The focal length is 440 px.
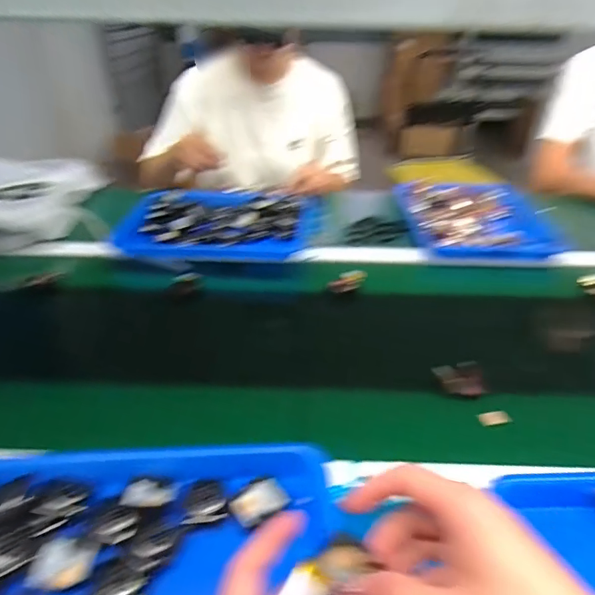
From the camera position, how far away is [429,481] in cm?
24.5

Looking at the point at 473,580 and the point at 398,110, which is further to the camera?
the point at 398,110

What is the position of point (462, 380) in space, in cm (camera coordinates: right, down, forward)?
(19.0, 9.5, 50.5)

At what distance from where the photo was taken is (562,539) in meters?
0.362

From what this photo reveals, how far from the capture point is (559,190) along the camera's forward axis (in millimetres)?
1079

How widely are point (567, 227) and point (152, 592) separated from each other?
1.059 meters

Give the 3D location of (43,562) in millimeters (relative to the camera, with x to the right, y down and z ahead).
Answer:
(-197, 205, 339)

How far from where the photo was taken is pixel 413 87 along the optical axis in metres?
2.537

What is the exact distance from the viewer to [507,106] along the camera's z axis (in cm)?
250.1

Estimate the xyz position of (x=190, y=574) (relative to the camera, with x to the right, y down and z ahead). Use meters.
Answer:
(-0.083, 0.214, 0.339)

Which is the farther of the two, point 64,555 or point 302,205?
point 302,205

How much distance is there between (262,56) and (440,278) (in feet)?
2.039

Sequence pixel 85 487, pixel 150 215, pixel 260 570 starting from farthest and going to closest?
1. pixel 150 215
2. pixel 85 487
3. pixel 260 570

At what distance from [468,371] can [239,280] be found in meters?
0.364

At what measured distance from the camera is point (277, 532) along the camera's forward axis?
0.264m

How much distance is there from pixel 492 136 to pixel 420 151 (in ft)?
1.387

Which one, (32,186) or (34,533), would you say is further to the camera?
(32,186)

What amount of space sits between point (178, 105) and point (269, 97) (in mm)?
208

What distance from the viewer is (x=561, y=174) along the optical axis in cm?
106.7

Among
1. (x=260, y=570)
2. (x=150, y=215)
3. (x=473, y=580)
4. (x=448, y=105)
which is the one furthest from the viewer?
(x=448, y=105)

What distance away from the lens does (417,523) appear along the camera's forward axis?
269 millimetres

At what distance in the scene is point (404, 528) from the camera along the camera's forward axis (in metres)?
0.269

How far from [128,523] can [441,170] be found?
2.499 metres
